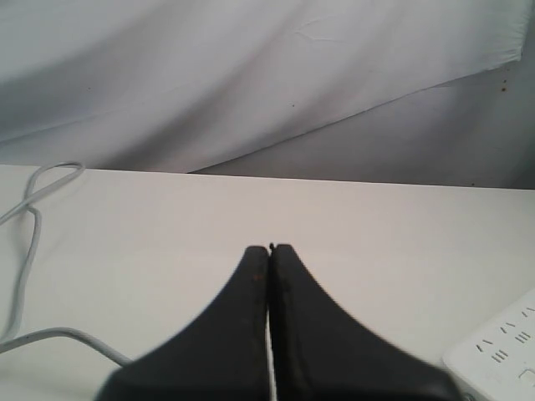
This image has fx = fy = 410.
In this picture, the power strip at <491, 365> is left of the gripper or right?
Right, no doubt.
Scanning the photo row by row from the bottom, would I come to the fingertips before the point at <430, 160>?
Yes.
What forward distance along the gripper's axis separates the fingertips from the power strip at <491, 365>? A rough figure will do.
Roughly 17 centimetres.
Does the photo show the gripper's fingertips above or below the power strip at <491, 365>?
In the photo, the gripper's fingertips are above the power strip at <491, 365>.
